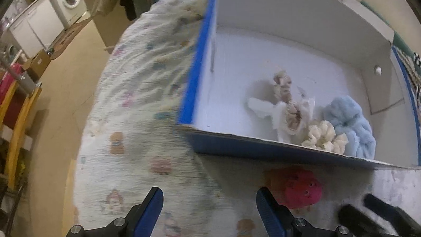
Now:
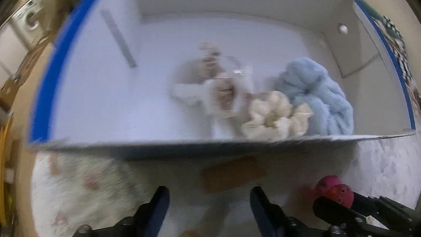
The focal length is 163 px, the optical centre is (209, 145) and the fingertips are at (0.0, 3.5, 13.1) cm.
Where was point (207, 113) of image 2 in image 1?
[274, 127]
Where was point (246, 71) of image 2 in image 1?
[311, 102]
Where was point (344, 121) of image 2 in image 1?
[369, 151]
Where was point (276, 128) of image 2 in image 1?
[324, 149]
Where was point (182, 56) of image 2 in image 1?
[254, 74]
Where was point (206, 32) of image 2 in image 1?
[273, 56]
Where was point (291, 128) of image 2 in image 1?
[333, 151]
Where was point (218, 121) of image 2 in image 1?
[282, 135]
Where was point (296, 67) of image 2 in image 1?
[341, 103]
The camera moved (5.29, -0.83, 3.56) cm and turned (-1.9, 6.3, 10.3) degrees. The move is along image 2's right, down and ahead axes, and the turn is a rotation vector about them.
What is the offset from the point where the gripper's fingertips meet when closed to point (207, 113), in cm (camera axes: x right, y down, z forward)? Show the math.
Match in image 1: (274, 127)
Lens distortion: too large to triangulate
Depth by eye ≈ 15.4 cm
Right of the camera = (x − centre x) × depth / focal length = (207 − 209) × 15.4 / 163 = -0.2 cm
Down from the camera = (y − centre y) × depth / focal length = (113 − 145) × 15.4 / 163 = -3.0 cm
Offset = (right, down, depth) − fingertips = (-0.2, -3.0, 15.4) − (0.0, 3.5, 13.1) = (-0.2, -6.5, 2.3) cm
If I closed now, would that point be between the fingertips? no
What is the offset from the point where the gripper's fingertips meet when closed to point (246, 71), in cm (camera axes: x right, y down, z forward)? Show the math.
Match in image 1: (311, 102)
Lens distortion: too large to triangulate
Depth by eye ≈ 12.4 cm
Right of the camera ≈ 3.0 cm
Down from the camera ≈ -6.2 cm
Offset = (right, down, depth) − fingertips = (3.0, -6.2, 12.4) − (0.0, 3.5, 13.1) = (3.0, -9.7, -0.7) cm
If I closed now, would that point be between the fingertips? no
